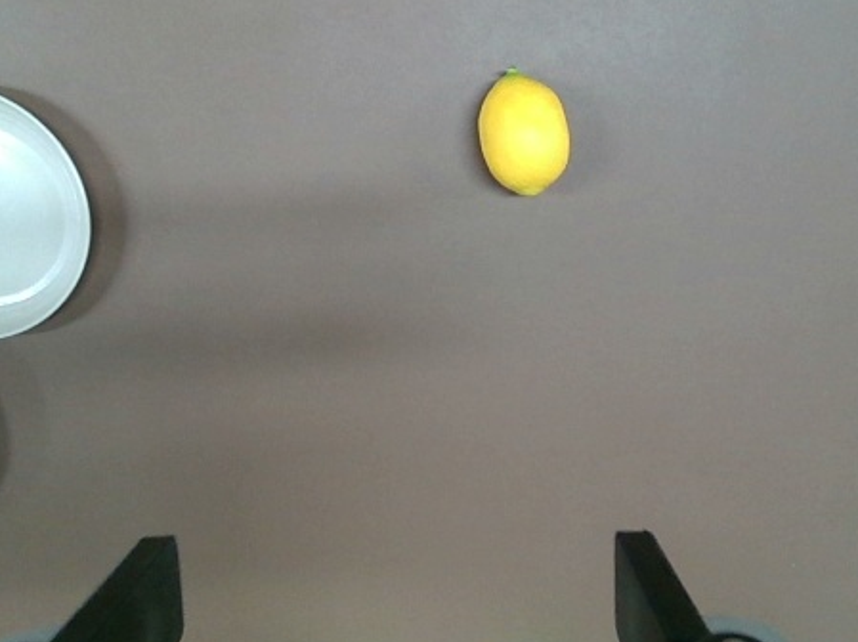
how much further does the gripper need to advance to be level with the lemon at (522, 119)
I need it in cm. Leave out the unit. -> 36.3
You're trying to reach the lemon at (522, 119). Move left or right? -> right
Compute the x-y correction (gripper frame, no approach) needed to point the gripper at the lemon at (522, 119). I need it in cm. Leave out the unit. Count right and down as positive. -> [6.6, -12.5]
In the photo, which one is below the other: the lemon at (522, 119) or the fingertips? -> the fingertips
